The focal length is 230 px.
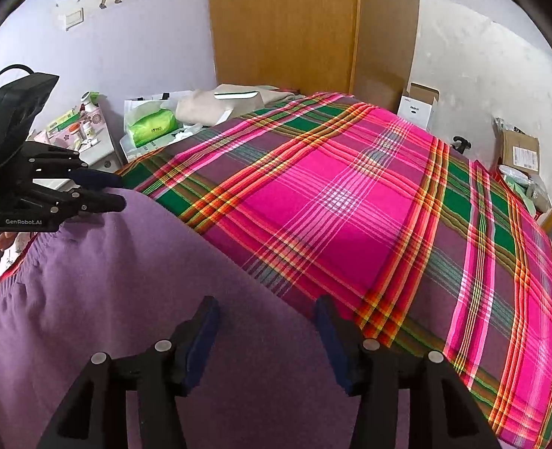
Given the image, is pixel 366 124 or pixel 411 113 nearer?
pixel 366 124

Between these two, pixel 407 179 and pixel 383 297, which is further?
pixel 407 179

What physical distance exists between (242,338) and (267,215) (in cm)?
9.1

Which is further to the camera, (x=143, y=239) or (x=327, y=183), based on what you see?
(x=327, y=183)

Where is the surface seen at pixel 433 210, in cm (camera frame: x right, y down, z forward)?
(14.9, -1.6, 17.8)

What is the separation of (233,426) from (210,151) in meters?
0.239

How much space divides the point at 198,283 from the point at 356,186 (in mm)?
151

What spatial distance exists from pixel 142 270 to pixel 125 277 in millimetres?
14

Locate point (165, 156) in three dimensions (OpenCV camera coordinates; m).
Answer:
(-0.121, -0.076, 0.224)

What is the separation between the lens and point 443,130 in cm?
80.9

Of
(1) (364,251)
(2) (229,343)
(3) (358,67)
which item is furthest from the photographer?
(3) (358,67)

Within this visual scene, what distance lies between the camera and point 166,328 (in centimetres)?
10.6

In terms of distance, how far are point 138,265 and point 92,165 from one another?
0.632 m

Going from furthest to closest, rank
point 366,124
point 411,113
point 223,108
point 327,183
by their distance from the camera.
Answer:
1. point 411,113
2. point 223,108
3. point 366,124
4. point 327,183

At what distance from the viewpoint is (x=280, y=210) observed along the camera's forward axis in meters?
0.173

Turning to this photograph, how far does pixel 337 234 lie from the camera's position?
158 millimetres

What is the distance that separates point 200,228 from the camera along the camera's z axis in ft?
0.531

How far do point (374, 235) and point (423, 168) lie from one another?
14.0 centimetres

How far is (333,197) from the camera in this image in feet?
0.601

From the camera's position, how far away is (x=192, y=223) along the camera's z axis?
0.542 feet

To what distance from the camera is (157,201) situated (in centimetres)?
18.3

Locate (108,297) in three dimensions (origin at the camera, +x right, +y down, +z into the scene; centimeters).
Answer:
(-10.9, 4.6, 11.5)

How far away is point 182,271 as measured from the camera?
0.427 feet
